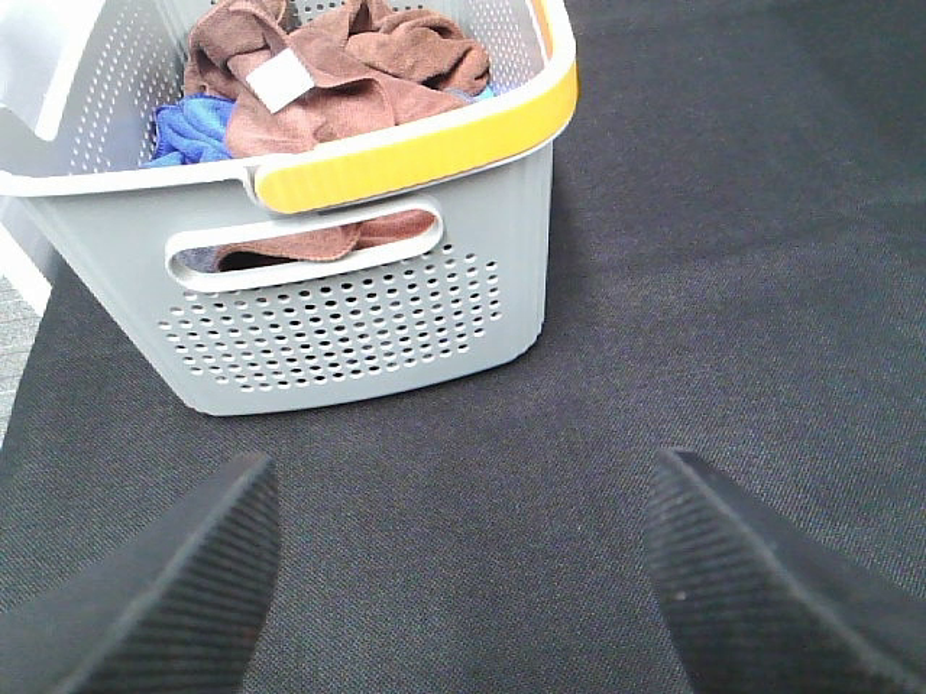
| lateral and vertical gripper move to the small white tag (mm; count right and down as positive) | [-106, -51] |
| end effector to the towel @ [358, 97] axial (mm) | 375 |
| gripper-frame up/down to the towel @ [358, 97] (mm; positive means down) | -40 |
| the blue cloth @ [191, 126] forward offset from fingertips along the tool axis (mm) | 400 |
| required lateral move for the blue cloth @ [191, 126] | left |
